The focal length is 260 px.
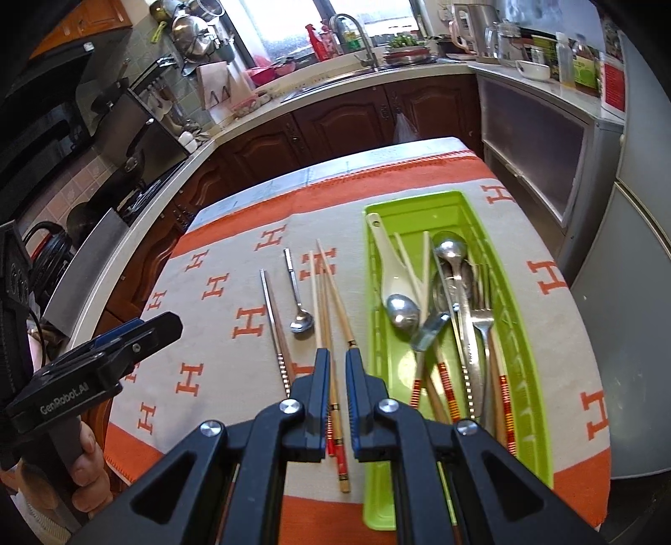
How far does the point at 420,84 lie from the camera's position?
0.683 meters

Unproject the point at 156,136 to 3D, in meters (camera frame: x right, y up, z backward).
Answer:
(-0.714, 0.605, -0.695)

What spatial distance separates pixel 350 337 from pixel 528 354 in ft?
0.507

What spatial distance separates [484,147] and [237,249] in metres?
1.023

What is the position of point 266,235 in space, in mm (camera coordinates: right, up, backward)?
(-113, 86, -396)

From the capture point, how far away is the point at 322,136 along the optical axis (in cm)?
88.2

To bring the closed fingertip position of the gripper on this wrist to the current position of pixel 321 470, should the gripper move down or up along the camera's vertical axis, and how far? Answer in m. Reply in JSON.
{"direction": "down", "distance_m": 0.111}

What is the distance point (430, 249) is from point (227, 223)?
0.403m

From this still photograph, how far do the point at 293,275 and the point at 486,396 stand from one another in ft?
0.814

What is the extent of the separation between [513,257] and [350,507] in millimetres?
283

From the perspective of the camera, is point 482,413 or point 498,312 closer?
point 482,413

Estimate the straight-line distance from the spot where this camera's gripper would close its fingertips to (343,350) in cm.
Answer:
10.6

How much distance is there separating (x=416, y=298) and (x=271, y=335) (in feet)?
0.517

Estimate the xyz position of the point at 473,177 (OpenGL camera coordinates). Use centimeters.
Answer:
(20.9, 17.0, -32.5)

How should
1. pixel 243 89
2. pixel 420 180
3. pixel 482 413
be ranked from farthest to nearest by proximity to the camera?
pixel 243 89
pixel 420 180
pixel 482 413

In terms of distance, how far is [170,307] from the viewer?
37.8 centimetres

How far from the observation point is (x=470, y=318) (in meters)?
0.198

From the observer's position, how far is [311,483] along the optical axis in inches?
6.50

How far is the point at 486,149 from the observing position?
795 millimetres

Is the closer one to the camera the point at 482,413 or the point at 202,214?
the point at 482,413

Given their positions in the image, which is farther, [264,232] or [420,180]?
[264,232]

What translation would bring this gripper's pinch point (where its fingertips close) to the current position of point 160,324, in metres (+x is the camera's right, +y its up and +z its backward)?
(-0.110, 0.015, -0.001)

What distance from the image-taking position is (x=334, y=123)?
0.839m

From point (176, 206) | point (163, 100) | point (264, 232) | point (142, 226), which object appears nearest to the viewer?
point (264, 232)

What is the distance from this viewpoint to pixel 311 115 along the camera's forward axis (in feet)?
2.654

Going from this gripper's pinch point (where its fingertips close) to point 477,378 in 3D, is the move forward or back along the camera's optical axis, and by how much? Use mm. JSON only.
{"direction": "forward", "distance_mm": 40}

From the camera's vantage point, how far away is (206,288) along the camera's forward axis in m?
0.369
